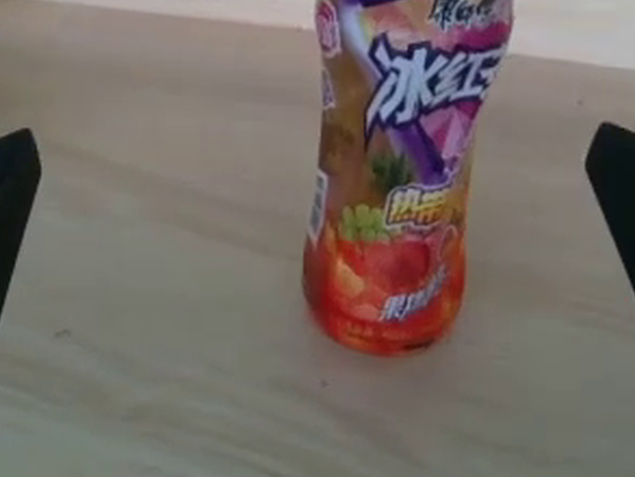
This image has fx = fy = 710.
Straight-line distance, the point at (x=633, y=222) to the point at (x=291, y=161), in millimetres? 285 millimetres
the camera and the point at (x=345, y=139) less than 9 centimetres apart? no
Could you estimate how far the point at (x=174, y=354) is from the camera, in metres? 0.264 metres
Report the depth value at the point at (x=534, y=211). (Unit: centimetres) 35.2 centimetres
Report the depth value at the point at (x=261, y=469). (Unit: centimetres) 22.8 centimetres
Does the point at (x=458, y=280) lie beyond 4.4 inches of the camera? yes
